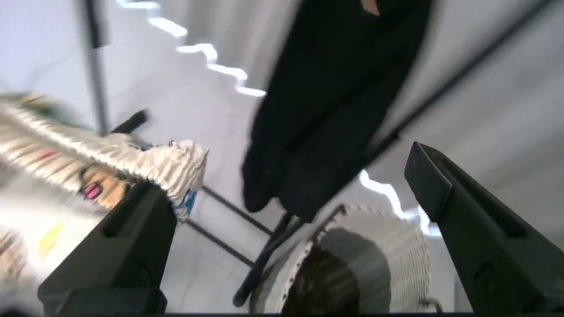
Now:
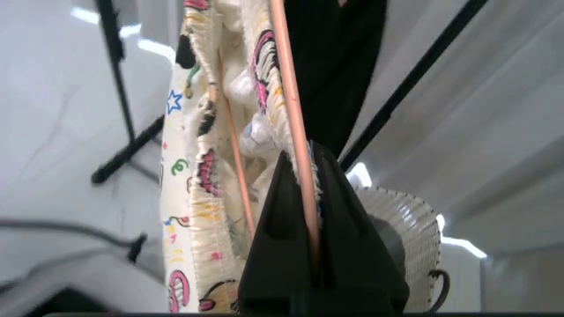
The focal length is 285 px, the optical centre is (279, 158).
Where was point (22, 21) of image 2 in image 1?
out of view
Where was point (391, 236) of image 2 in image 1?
[379, 255]
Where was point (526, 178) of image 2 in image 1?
[512, 204]
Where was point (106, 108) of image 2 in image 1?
[81, 95]
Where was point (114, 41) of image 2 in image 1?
[97, 22]
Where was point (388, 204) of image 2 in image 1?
[380, 223]
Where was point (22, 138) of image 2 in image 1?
out of view
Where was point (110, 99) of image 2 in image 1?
[87, 85]
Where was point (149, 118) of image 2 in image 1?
[129, 110]
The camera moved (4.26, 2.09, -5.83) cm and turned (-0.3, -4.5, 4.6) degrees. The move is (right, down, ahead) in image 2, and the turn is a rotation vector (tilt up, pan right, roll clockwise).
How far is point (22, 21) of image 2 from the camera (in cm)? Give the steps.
In image 1: out of view, so can't triangulate
Depth by eye ≈ 133.2 cm
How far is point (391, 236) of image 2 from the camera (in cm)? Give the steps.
In image 1: (379, 255)
Lens distortion: small
Without the rotation = (379, 255) rotated by (0.3, 4.5, -4.6) degrees = (412, 247)
Parallax in x = 412 - 391 = 21 px
Pixels from centre = 412 - 279 = 133 px
Depth = (focal length * move right - pixels from centre * move ahead) / parallax = (285 * 4.26 - 133 * (-5.83)) / 21 = (1214.1 - (-775.39)) / 21 = 1989.49 / 21 = 94.7 cm
